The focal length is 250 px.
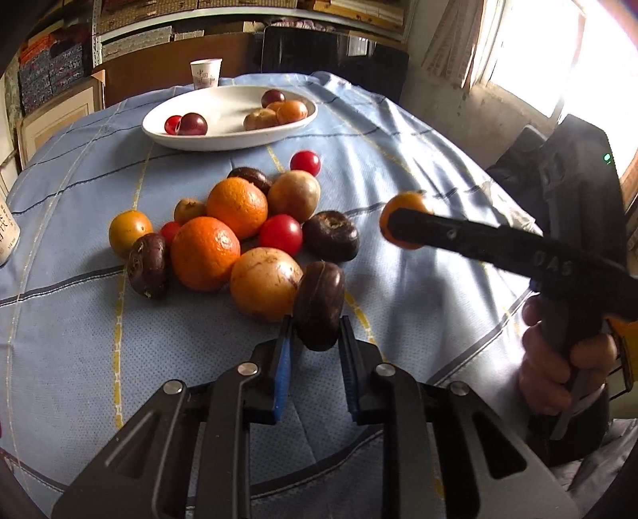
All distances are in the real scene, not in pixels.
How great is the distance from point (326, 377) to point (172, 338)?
0.307ft

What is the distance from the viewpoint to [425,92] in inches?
48.17

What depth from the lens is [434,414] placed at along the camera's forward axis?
0.208 feet

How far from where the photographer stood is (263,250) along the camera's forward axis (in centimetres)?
13.5

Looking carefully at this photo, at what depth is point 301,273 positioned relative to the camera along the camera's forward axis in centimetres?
13.8

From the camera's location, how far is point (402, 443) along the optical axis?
47 mm

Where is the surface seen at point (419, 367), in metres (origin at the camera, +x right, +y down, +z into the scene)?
(0.062, 0.062, 0.129)

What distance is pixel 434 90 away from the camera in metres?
1.156

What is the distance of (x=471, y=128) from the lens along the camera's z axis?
109.5cm

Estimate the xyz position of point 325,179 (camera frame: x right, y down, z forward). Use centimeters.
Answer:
(1.0, -9.0, 25.1)

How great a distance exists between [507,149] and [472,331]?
51.83 inches

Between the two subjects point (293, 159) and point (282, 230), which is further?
point (293, 159)

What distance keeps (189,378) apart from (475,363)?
0.603 feet

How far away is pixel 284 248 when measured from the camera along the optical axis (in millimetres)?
162

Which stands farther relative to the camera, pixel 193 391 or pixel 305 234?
pixel 305 234

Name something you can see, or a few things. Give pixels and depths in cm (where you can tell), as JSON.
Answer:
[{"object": "single red tomato", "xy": [305, 163], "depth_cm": 22.6}, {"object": "dark brown water chestnut", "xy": [320, 306]}, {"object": "paper cup", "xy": [205, 74], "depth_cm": 37.0}, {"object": "white oval dish", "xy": [229, 136], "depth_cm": 21.4}]

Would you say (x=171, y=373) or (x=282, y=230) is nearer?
(x=171, y=373)

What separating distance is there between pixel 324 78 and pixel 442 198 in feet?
1.830
